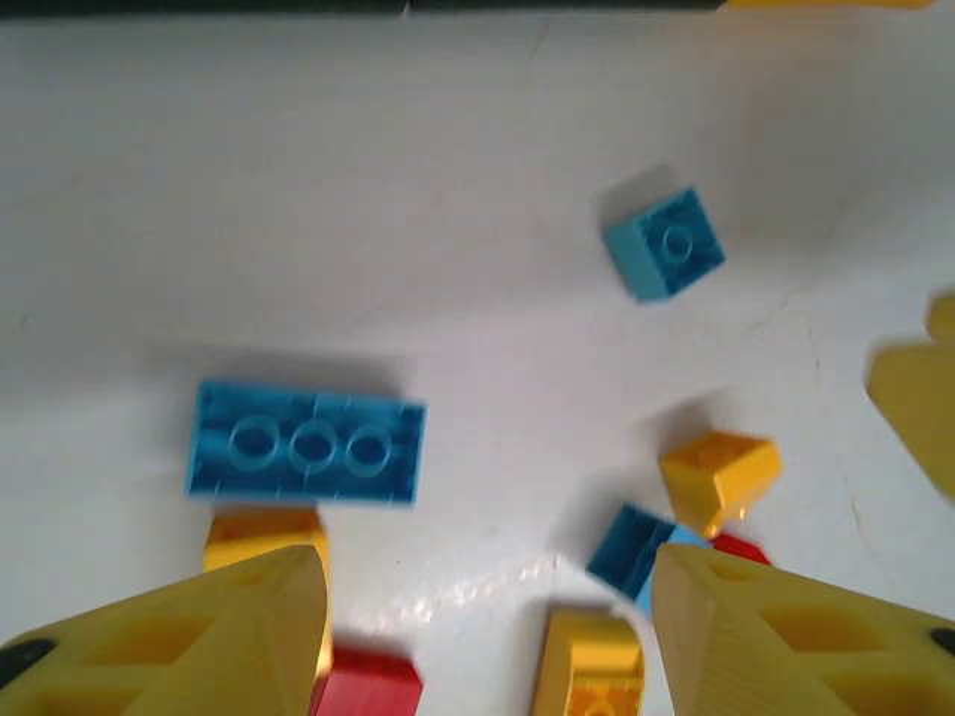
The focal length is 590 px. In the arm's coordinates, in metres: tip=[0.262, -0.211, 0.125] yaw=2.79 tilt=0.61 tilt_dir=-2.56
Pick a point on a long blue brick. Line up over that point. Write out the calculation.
Long blue brick: pixel (306, 442)
Going straight down, the gripper lands at: (376, 484)
Offset right in the picture ≈ -0.020 m
Offset up in the picture ≈ 0.014 m
Picture right, in the arm's axes = (cos(yaw), sin(yaw)) = (cos(2.79), sin(2.79)) = (-0.939, 0.344)
Picture up, in the arm's axes = (-sin(yaw), cos(yaw)) = (-0.344, -0.939)
Move = offset right × picture right + offset up × picture up = -0.020 × (-0.939, 0.344) + 0.014 × (-0.344, -0.939) = (0.014, -0.020) m
Goal = tip + move = (0.262, -0.211) + (0.014, -0.020) = (0.276, -0.231) m
Distance to move = √(0.014² + (-0.020)²) = 0.024 m
Already lined up (within 0.02 m)? 0.024 ≥ 0.02, so no
